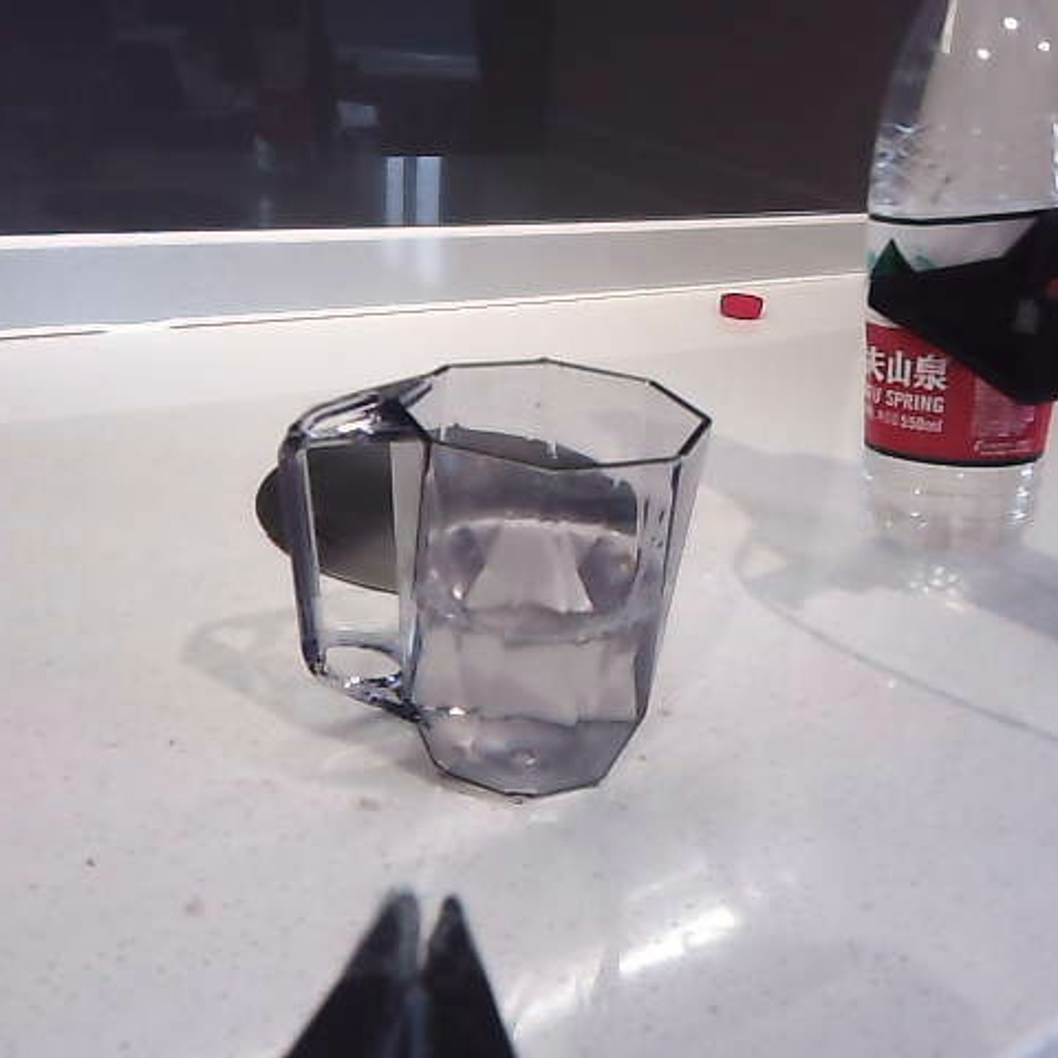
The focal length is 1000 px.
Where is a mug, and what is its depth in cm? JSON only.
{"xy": [516, 578], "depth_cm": 24.4}
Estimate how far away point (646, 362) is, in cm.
66.0
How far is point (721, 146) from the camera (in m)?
0.85
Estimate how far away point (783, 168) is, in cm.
89.4
